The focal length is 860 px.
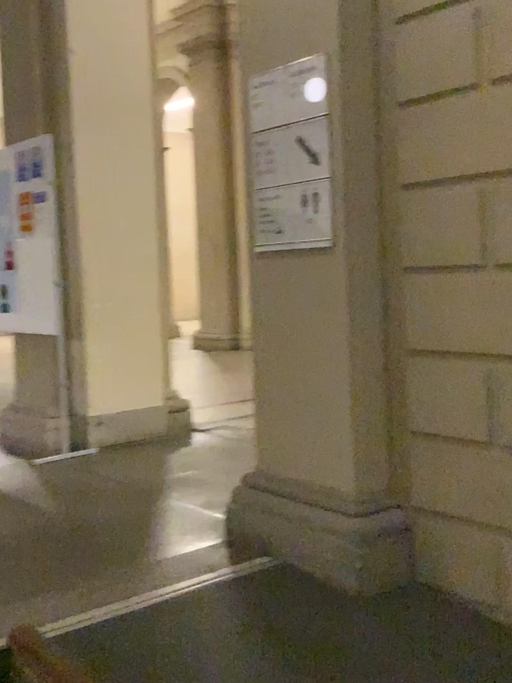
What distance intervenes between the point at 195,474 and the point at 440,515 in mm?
1853

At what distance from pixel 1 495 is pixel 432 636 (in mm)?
2318

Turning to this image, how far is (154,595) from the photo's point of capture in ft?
9.40

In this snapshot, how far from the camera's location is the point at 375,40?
2942 mm

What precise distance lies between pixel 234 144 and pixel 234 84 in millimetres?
300

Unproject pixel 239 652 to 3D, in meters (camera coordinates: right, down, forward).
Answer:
(-0.05, 0.89, 2.53)

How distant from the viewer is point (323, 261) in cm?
314

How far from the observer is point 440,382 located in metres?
2.89

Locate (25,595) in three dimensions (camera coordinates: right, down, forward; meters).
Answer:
(-0.77, 0.85, 2.91)

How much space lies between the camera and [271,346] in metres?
3.19

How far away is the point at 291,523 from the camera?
3.15 metres

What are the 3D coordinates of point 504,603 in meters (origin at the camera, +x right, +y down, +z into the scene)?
(0.78, 0.82, 2.75)

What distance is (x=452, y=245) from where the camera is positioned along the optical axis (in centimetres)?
279

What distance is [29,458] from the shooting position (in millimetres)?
4949

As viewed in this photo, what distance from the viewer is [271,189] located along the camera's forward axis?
3103mm

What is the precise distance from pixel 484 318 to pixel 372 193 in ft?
1.96

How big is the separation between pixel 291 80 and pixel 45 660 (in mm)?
2046
